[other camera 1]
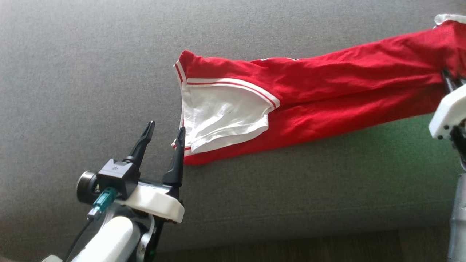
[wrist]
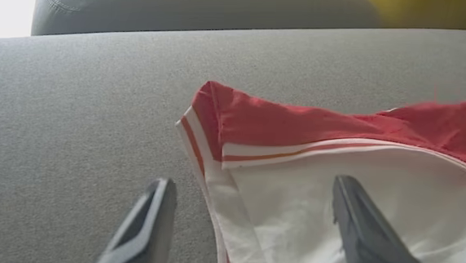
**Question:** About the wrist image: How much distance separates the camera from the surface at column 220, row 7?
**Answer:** 24.3 inches

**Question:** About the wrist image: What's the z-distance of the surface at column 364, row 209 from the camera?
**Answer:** 3.5 inches

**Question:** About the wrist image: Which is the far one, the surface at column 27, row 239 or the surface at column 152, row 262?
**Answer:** The surface at column 27, row 239

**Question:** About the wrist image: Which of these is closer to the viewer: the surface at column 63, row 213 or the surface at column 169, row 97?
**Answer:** The surface at column 63, row 213

